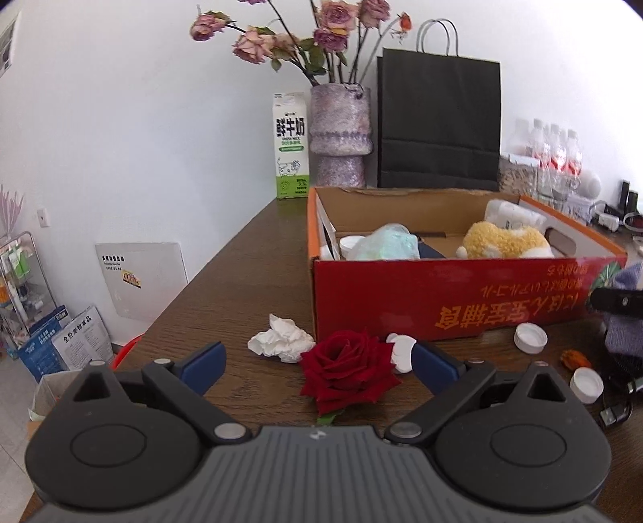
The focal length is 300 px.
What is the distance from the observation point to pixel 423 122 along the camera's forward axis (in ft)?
1.706

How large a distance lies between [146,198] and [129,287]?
0.376 meters

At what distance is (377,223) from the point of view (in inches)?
15.98

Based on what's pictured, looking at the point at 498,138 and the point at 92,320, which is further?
the point at 92,320

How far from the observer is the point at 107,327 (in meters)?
1.104

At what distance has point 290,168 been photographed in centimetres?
61.0

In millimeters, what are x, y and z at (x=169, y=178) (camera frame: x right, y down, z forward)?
(-430, -259, 759)

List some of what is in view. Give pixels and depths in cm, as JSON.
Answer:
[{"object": "box", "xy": [442, 298], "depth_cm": 19.1}, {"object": "black paper bag", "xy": [438, 125], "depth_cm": 51.6}, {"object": "red rose", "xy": [348, 372], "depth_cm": 15.5}, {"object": "crumpled tissue", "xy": [281, 342], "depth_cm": 19.9}, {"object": "milk carton", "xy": [291, 145], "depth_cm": 58.8}]

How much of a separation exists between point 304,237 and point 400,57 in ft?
1.381

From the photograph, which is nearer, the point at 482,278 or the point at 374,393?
the point at 374,393

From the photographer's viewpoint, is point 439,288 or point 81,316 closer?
point 439,288

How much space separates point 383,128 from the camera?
1.755 ft

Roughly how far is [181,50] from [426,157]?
692 millimetres

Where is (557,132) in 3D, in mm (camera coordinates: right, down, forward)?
(600, -344, 519)

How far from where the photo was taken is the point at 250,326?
241mm

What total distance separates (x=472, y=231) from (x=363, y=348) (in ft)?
0.693

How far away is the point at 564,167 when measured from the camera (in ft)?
1.757

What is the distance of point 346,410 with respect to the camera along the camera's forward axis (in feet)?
0.538
